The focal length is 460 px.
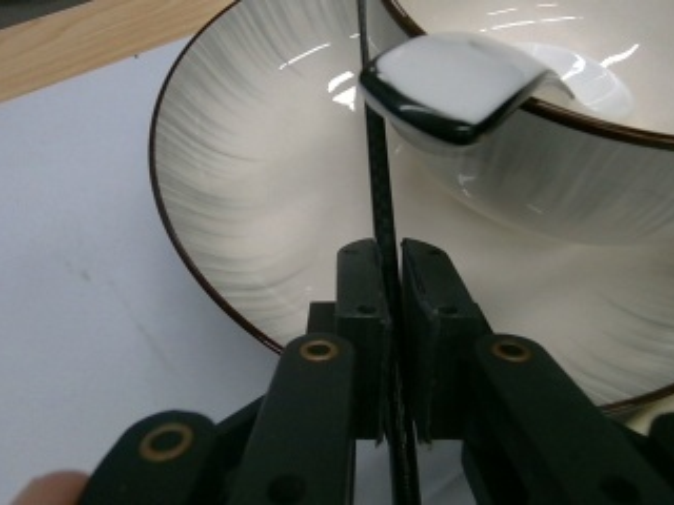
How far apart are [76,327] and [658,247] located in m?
0.168

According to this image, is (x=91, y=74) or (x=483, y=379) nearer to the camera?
(x=483, y=379)

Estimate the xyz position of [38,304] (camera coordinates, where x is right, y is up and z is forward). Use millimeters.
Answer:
(-89, -15, 137)

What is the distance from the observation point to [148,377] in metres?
0.125

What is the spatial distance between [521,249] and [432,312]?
73 millimetres

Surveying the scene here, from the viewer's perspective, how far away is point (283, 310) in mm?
116

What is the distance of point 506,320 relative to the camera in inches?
4.81

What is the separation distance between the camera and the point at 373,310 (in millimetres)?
76

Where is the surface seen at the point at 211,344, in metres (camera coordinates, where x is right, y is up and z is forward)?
(-0.035, -0.026, 0.129)

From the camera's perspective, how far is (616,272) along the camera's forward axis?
0.127 metres

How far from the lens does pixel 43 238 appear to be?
0.490ft

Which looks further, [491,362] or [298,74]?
[298,74]

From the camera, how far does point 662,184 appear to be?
76 mm

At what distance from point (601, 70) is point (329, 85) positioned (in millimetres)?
90

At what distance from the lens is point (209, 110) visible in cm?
14.9

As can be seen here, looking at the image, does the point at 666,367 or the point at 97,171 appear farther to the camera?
the point at 97,171

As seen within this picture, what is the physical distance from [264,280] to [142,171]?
0.245ft
